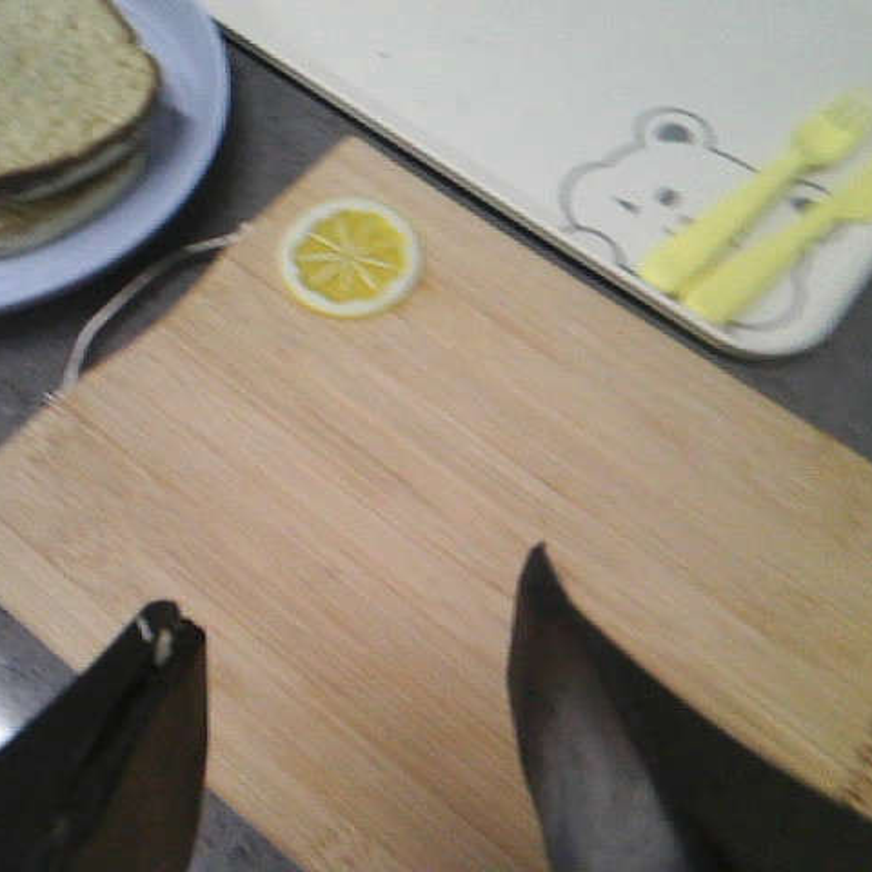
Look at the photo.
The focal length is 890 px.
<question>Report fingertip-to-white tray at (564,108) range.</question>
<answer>37.7 centimeters.</answer>
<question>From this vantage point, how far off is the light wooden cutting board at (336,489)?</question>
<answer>32.6 centimeters.</answer>
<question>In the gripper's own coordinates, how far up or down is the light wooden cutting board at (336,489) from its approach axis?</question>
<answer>Down: 6.9 centimeters.</answer>
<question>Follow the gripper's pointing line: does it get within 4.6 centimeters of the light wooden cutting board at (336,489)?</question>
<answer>No.</answer>
